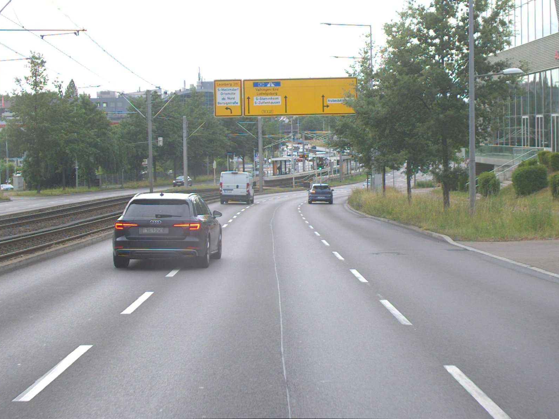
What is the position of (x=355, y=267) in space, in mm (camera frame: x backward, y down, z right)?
(-22498, 1089, 1427)

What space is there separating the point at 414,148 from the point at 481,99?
634 inches

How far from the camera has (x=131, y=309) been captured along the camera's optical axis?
14844 millimetres

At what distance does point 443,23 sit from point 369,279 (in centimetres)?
2396

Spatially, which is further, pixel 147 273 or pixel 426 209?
pixel 426 209

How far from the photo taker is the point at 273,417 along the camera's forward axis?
26.5 feet

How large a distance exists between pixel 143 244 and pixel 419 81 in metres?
22.1

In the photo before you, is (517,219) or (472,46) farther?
(472,46)

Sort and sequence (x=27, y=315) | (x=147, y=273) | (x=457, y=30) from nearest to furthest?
1. (x=27, y=315)
2. (x=147, y=273)
3. (x=457, y=30)

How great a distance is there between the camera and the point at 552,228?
31.1 meters

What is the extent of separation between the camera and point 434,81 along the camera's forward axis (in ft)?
136

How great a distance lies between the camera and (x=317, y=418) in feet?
26.5

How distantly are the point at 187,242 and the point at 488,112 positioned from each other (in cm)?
2458

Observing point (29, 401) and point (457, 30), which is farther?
point (457, 30)

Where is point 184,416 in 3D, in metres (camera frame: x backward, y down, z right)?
(-7.96, 1.36, -0.63)

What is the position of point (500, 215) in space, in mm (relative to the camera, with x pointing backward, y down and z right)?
(-33429, 181, 6182)

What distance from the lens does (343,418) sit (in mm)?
7956

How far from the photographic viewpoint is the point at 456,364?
10.4m

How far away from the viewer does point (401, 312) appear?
14554 mm

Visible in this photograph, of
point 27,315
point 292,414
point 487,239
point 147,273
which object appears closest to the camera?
point 292,414

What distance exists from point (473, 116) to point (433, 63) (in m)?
3.85

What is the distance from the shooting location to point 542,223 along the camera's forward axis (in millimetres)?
31249

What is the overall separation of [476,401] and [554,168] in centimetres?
5448
